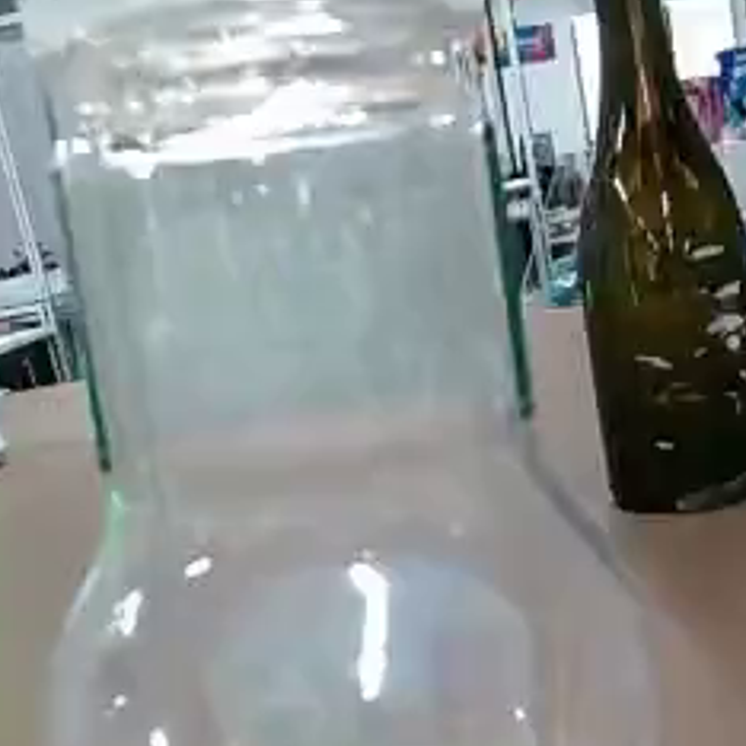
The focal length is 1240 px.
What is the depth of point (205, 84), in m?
0.099
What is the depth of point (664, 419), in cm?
60.0
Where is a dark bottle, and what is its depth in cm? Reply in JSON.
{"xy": [674, 285], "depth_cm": 58.0}
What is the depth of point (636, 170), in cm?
57.8
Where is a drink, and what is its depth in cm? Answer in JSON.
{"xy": [326, 597], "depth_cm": 10.3}
